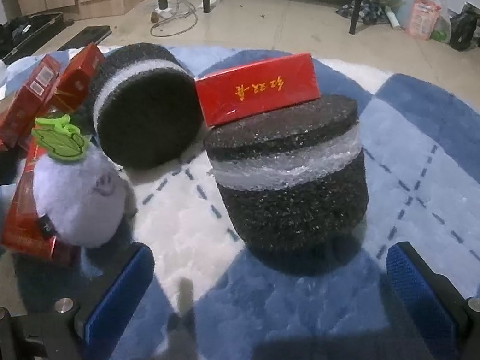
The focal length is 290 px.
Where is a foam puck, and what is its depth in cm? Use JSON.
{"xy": [288, 169], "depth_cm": 11.3}
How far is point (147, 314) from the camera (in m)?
0.134
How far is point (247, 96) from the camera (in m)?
0.135
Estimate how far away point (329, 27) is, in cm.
144.7
